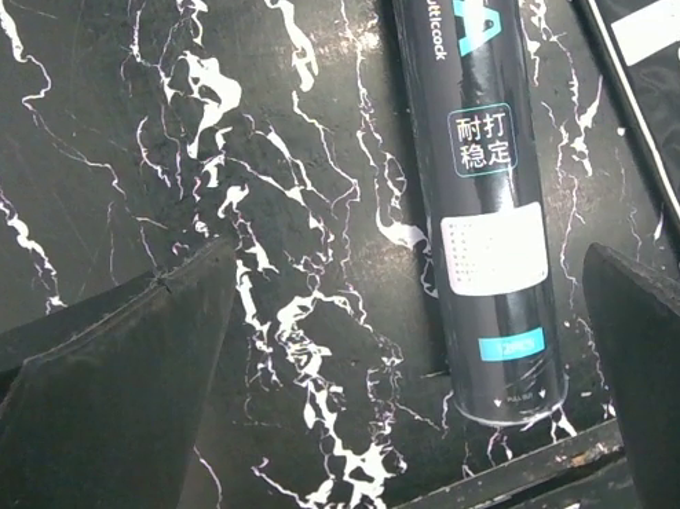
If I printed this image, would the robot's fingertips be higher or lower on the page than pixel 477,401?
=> higher
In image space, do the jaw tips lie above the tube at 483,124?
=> no
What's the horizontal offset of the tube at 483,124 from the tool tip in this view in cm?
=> right by 3.6 cm
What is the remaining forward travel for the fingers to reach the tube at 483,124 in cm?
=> 13.5 cm
